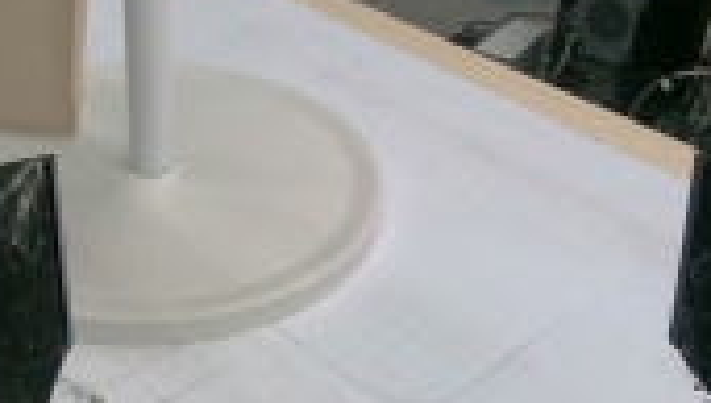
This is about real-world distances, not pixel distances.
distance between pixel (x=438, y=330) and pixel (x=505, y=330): 26 millimeters.
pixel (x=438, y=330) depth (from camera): 349 millimeters.
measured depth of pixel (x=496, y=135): 484 millimeters.
